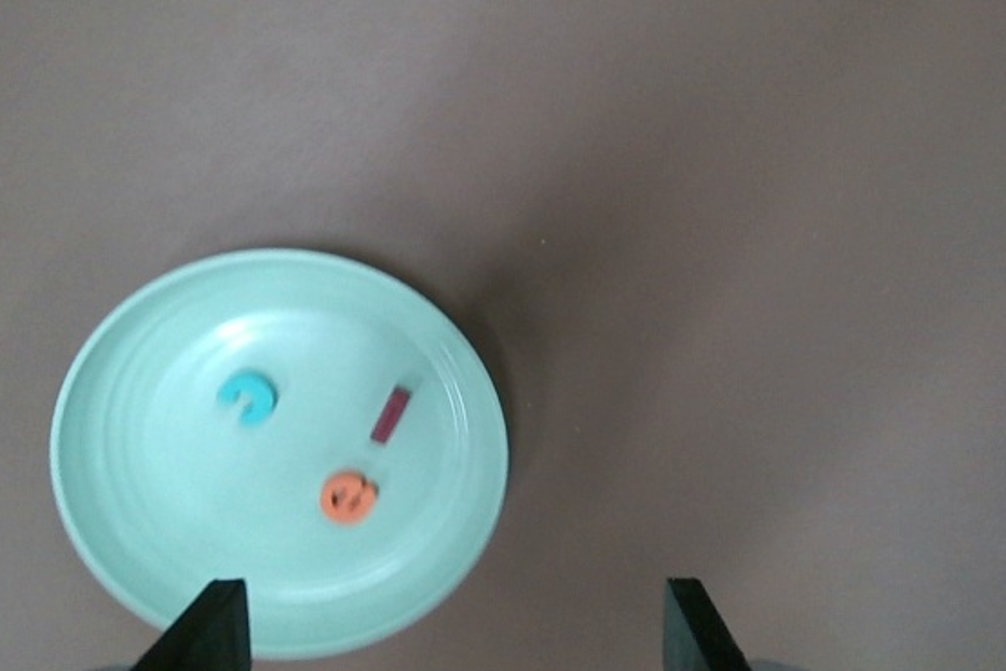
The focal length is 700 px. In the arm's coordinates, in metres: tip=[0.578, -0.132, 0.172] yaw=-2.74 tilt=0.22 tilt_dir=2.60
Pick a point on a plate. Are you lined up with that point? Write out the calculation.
Plate: pixel (136, 521)
Going straight down, the gripper lands at: (432, 365)
Gap right in the image ≈ -0.139 m
Gap up in the image ≈ -0.065 m
Image right, in the arm's axes = (cos(yaw), sin(yaw)) = (cos(-2.74), sin(-2.74)) = (-0.920, -0.391)
Image up, in the arm's axes = (-sin(yaw), cos(yaw)) = (0.391, -0.920)
Move = gap right × image right + gap up × image up = -0.139 × (-0.920, -0.391) + (-0.065) × (0.391, -0.920) = (0.102, 0.114) m
Goal = tip + move = (0.578, -0.132) + (0.102, 0.114) = (0.680, -0.018) m
Length of the move = √(0.102² + 0.114²) = 0.153 m
Lined up (within 0.02 m)? 0.153 ≥ 0.02, so no
